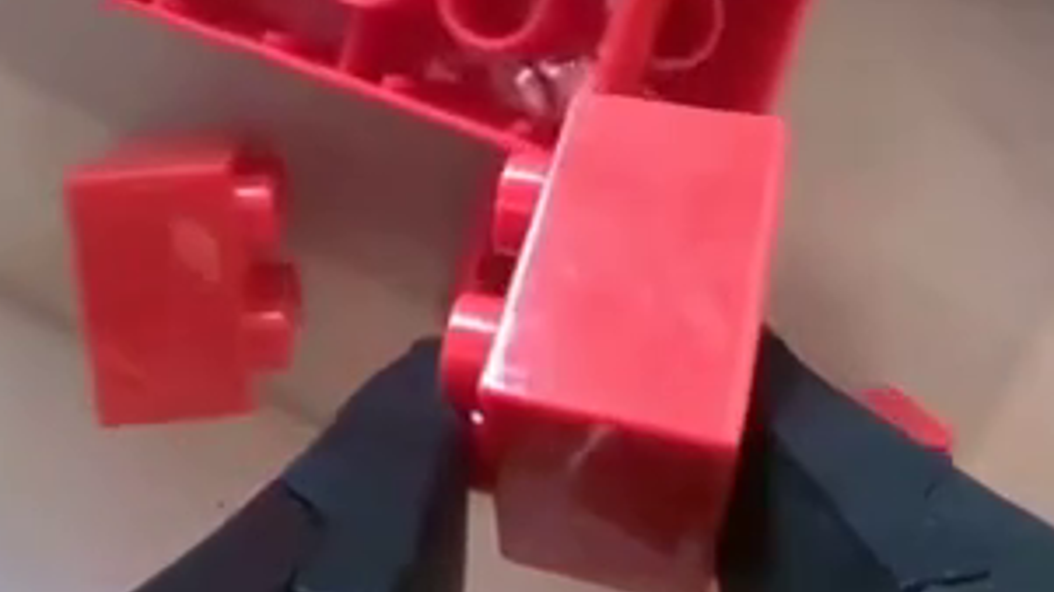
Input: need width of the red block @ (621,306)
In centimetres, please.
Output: 2.3 cm
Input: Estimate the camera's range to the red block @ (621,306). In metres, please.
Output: 0.086 m
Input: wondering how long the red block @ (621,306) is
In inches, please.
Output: 1.6 in
